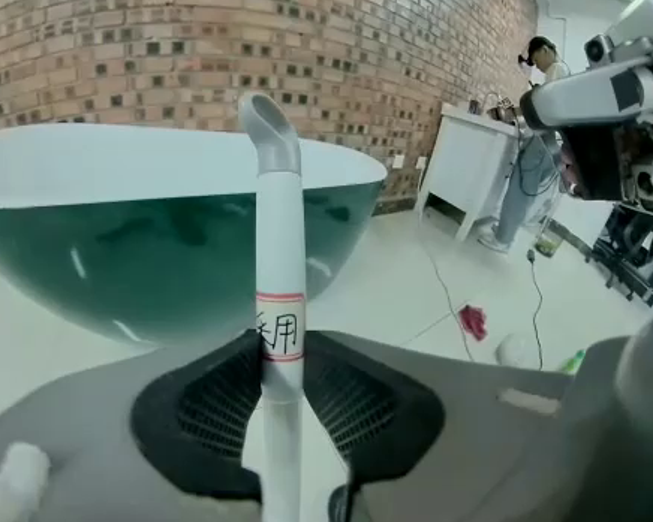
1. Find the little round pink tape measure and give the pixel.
I can't tell, because I don't see any little round pink tape measure.
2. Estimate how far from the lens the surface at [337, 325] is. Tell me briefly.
About 854 mm from the camera.
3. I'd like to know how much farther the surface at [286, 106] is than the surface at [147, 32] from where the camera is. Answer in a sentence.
The surface at [286, 106] is 461 mm farther back.
